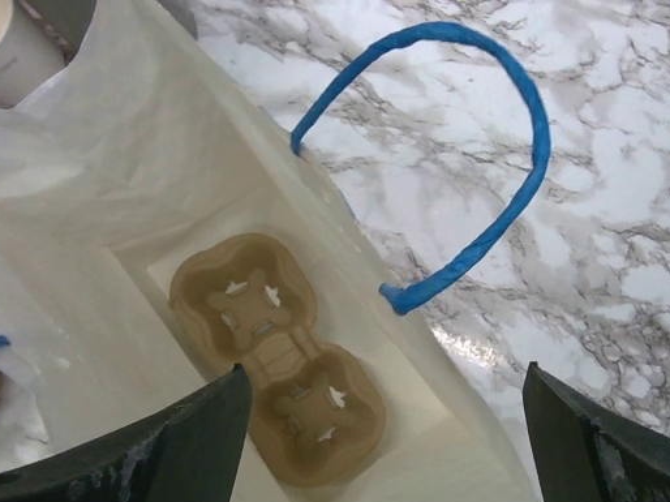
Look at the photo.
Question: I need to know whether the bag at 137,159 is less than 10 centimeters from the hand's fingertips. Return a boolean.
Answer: false

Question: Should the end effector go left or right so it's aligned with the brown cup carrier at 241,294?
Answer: left

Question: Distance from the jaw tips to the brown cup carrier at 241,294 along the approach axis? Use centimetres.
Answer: 23.1

